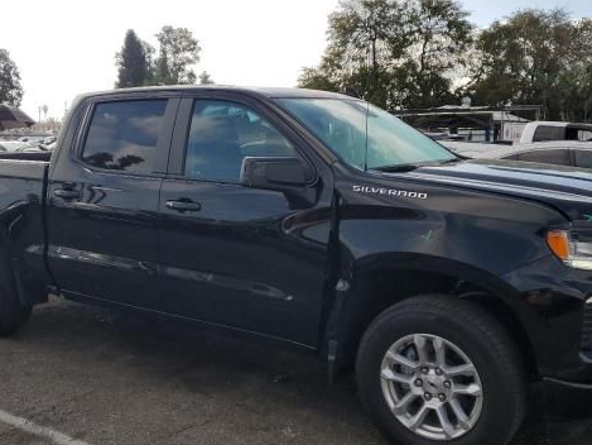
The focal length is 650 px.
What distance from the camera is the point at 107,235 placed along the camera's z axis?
4105mm

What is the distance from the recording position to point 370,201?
3.16 metres

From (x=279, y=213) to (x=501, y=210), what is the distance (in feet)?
3.70

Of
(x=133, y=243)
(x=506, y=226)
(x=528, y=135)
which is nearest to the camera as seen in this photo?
(x=506, y=226)

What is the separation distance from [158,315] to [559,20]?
47.5 meters

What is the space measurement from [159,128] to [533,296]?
2.43 metres

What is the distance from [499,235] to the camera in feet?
9.20

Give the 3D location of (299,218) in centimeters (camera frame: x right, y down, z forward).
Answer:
(2, -2, 333)

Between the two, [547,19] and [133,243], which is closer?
[133,243]

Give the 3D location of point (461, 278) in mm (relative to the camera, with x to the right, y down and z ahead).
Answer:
(736, 250, 2905)

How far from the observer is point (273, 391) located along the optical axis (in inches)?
157

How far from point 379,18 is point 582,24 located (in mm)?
14255

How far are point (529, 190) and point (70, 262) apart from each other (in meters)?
2.96

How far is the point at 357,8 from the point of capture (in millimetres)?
44219

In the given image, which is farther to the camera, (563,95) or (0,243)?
(563,95)

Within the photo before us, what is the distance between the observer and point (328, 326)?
332 centimetres

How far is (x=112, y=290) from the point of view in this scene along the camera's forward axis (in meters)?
4.17

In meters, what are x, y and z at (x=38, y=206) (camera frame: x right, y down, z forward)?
(-1.77, -0.11, 4.49)

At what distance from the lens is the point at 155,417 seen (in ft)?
11.8

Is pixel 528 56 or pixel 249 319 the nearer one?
pixel 249 319

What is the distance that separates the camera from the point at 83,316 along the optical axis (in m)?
5.63

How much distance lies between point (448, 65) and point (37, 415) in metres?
44.9

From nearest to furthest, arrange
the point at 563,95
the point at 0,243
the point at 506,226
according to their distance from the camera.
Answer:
the point at 506,226
the point at 0,243
the point at 563,95
